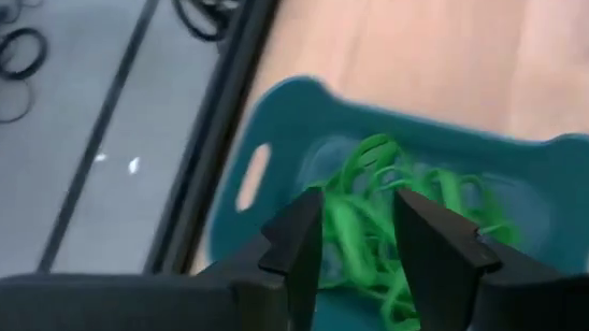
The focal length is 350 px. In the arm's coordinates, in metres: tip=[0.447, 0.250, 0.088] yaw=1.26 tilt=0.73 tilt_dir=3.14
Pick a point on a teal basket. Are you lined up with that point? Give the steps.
Teal basket: pixel (560, 181)
Spot straight below the gripper: (382, 227)
Offset right in the picture ≈ 0.077 m
Offset up in the picture ≈ 0.017 m
Picture right, in the arm's axes = (cos(yaw), sin(yaw)) = (cos(1.26), sin(1.26)) = (0.306, 0.952)
Picture up, in the arm's axes = (-sin(yaw), cos(yaw)) = (-0.952, 0.306)
Move = offset right × picture right + offset up × picture up = 0.077 × (0.306, 0.952) + 0.017 × (-0.952, 0.306) = (0.007, 0.079) m
Goal = tip + move = (0.447, 0.250) + (0.007, 0.079) = (0.454, 0.329) m
Distance to move = √(0.007² + 0.079²) = 0.079 m
Lined up (within 0.02 m)? 0.079 ≥ 0.02, so no
